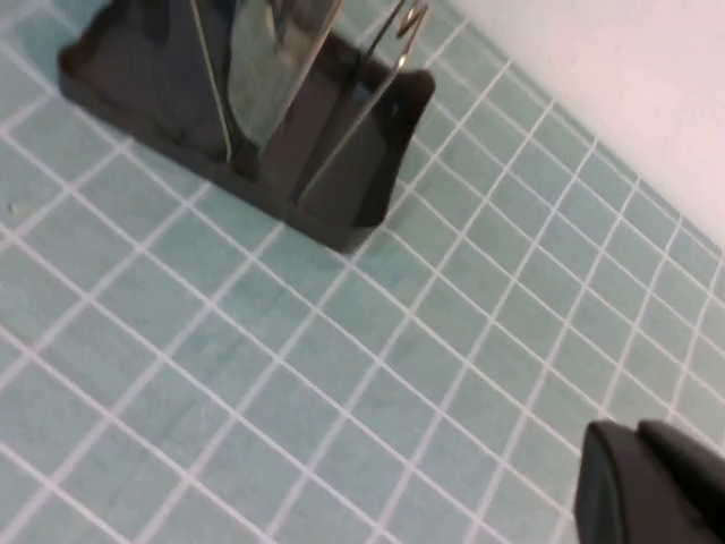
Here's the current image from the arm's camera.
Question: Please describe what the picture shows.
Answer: A dark holder with upright metal wires sits on a green tiled surface beside a pale wall, with part of a dark gripper showing in the lower right corner.

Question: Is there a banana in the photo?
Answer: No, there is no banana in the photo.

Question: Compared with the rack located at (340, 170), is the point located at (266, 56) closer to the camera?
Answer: yes

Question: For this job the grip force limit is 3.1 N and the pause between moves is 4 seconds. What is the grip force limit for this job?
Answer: 3.1 N

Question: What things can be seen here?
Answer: A dark tray-like holder with thin metal wires standing in it, a green tiled surface, a pale wall and a dark gripper part at the edge.

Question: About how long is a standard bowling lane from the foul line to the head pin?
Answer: It is 60 feet, or about 18.3 metres, long.

